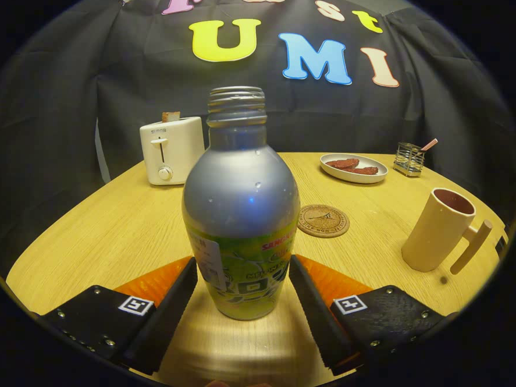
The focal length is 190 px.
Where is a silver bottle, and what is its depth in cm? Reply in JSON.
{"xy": [240, 195], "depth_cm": 8.1}
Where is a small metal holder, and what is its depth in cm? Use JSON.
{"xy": [403, 159], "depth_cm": 49.7}
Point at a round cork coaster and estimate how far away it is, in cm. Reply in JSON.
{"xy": [323, 220], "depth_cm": 26.5}
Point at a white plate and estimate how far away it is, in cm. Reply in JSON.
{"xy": [367, 162], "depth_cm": 49.5}
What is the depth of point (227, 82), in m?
0.65
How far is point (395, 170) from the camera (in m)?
0.48
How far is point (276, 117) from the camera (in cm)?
72.1
